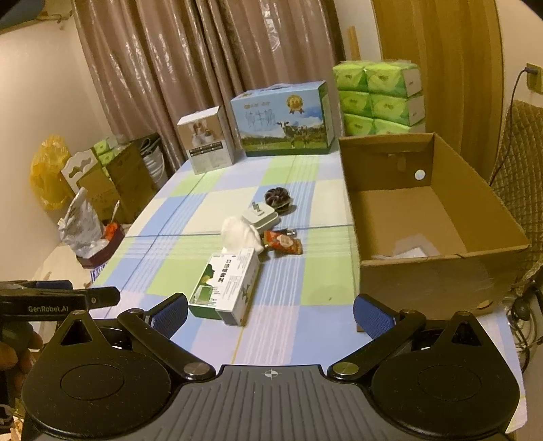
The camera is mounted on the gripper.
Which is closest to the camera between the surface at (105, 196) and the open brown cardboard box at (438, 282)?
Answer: the open brown cardboard box at (438, 282)
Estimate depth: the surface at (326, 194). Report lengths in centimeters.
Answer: 54.4 centimetres
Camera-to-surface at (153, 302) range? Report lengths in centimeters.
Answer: 40.9 centimetres
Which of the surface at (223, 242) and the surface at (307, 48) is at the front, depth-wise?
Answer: the surface at (223, 242)
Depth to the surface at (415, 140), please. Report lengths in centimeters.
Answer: 41.7 centimetres
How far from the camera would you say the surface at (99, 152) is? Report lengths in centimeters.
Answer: 128.6 centimetres
